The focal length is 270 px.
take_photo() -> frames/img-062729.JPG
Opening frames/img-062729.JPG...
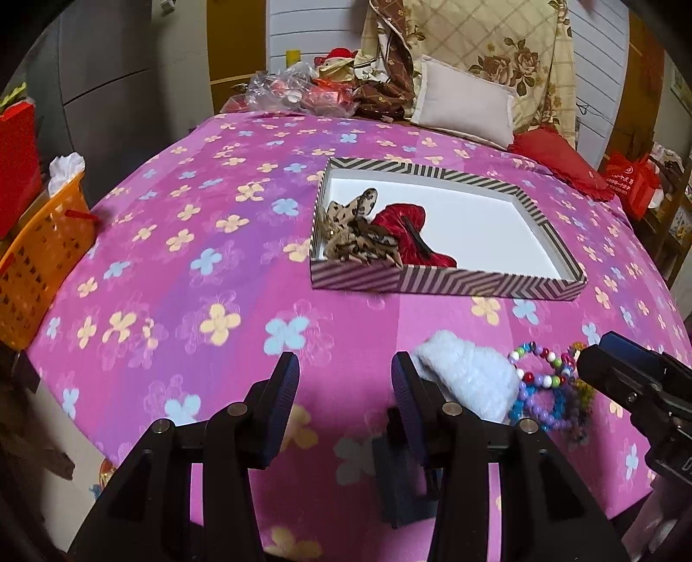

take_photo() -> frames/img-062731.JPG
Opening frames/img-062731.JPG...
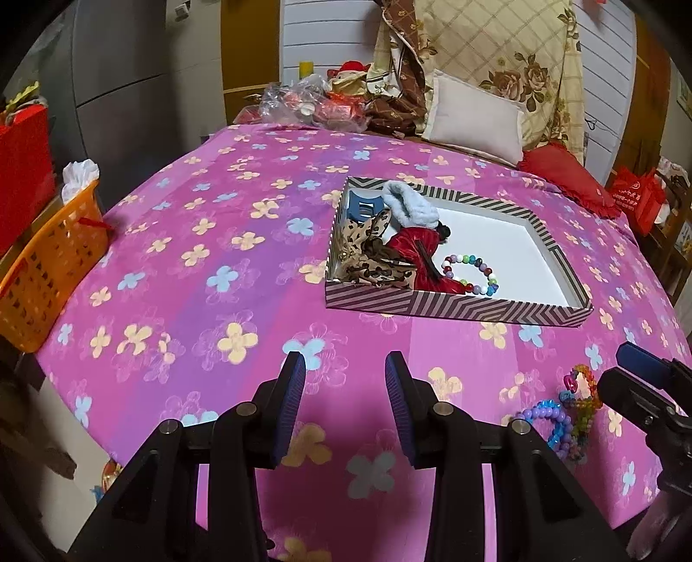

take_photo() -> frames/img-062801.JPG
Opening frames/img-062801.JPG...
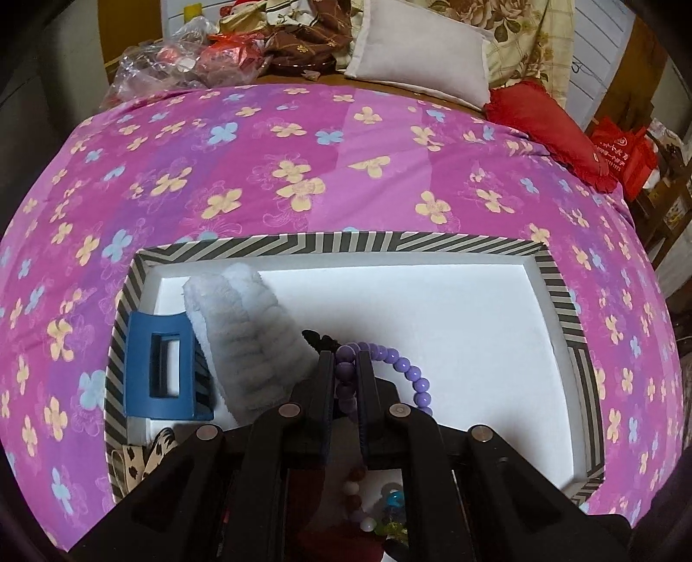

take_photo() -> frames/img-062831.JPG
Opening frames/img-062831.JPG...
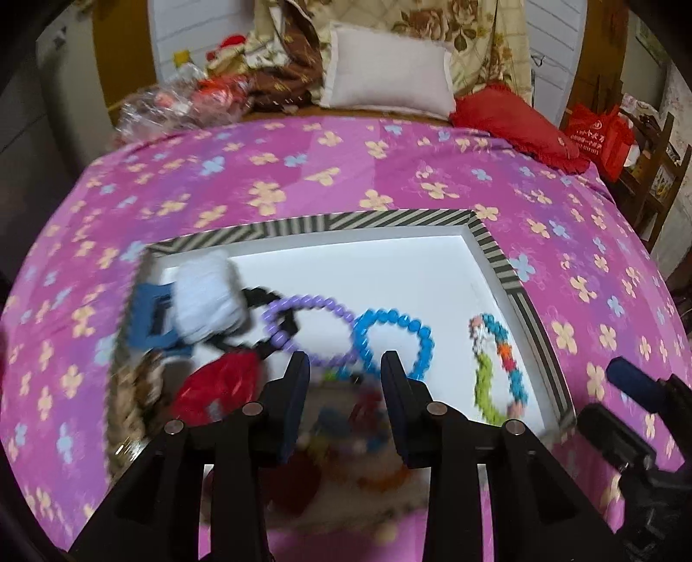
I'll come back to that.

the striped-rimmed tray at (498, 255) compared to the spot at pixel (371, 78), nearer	striped-rimmed tray at (498, 255)
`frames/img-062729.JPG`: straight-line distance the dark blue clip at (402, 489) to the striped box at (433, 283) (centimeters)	17.2
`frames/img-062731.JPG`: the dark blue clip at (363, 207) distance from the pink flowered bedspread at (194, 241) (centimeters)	23.7
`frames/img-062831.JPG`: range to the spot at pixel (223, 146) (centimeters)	40.5
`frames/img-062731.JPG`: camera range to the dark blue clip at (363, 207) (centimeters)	34.2
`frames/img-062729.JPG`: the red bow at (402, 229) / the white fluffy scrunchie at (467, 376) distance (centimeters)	16.2
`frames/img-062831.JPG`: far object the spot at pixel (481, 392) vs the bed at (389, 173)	bed at (389, 173)
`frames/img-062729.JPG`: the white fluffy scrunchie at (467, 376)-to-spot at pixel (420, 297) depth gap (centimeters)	9.2
